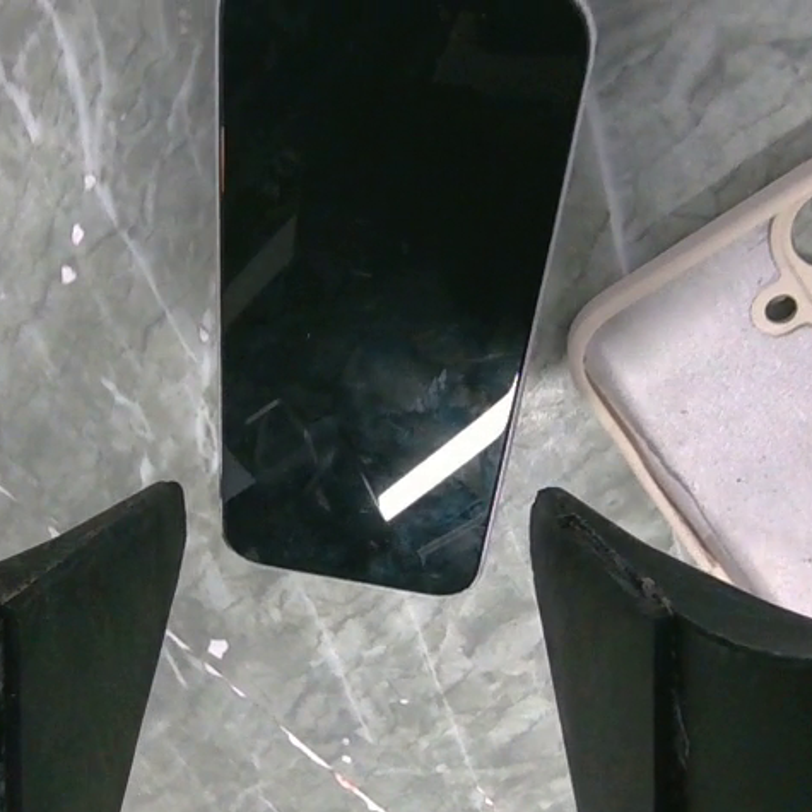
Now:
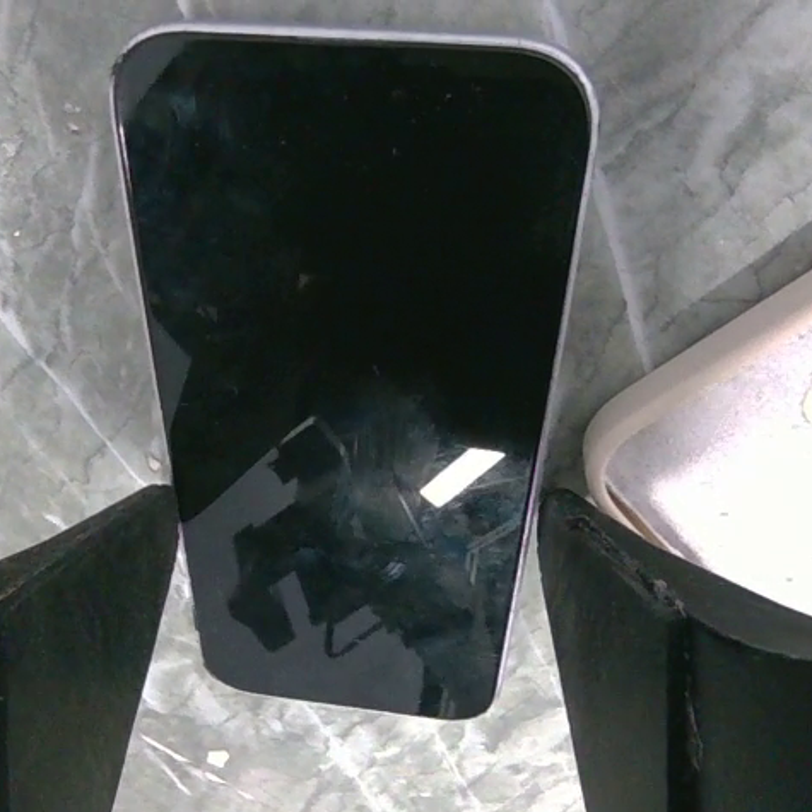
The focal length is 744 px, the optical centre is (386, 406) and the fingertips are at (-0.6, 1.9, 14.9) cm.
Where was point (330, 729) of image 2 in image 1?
[324, 621]
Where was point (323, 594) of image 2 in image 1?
[338, 463]
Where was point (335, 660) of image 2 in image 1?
[338, 532]
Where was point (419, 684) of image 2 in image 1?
[409, 559]
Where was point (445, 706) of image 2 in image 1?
[430, 580]
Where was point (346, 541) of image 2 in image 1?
[363, 408]
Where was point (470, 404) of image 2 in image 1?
[479, 294]
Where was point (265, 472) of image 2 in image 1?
[299, 342]
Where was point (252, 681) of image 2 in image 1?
[262, 553]
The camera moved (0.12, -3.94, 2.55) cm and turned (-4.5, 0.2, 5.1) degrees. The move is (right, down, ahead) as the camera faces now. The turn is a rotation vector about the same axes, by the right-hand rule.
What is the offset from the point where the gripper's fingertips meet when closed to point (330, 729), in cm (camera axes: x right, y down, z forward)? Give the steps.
Same point in image 1: (324, 621)
Lens distortion: small
Without the rotation = (324, 621) rotated by (4.5, -0.2, -5.1) degrees = (339, 564)
Shift in y = 564 - 729 = -165 px
Pixels from centre = 564 - 406 = 158 px
Depth = (focal length * move down - pixels from centre * move ahead) / shift = (744 * (-3.94) - 158 * 2.55) / (-165) = (-2931.36 - 402.9) / (-165) = -3334.26 / (-165) = 20.2 cm
Right of the camera = (x - centre x) * depth / focal length = (330 - 386) * 20.2 / 744 = -1.5 cm
Down from the camera = (y - centre y) * depth / focal length = (729 - 406) * 20.2 / 744 = 8.8 cm
From the fingertips = (right, down, depth) - fingertips = (-1.5, 8.8, 20.2) - (-0.6, 1.9, 14.9) = (-0.9, 6.9, 5.3) cm
Would the fingertips close on that exact spot? no
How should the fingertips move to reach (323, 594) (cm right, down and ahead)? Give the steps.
Same point in image 1: (338, 463)
Lens distortion: small
Without the rotation = (338, 463) rotated by (4.5, -0.2, -5.1) degrees = (338, 409)
Shift in y = 409 - 594 = -185 px
Pixels from centre = 409 - 406 = 3 px
Depth = (focal length * move down - pixels from centre * move ahead) / shift = (744 * (-3.94) - 3 * 2.55) / (-185) = (-2931.36 - 7.65) / (-185) = -2939.01 / (-185) = 15.9 cm
Right of the camera = (x - centre x) * depth / focal length = (323 - 386) * 15.9 / 744 = -1.3 cm
Down from the camera = (y - centre y) * depth / focal length = (594 - 406) * 15.9 / 744 = 4.0 cm
From the fingertips = (right, down, depth) - fingertips = (-1.3, 4.0, 15.9) - (-0.6, 1.9, 14.9) = (-0.7, 2.1, 1.0) cm
Would the fingertips close on that exact spot? no
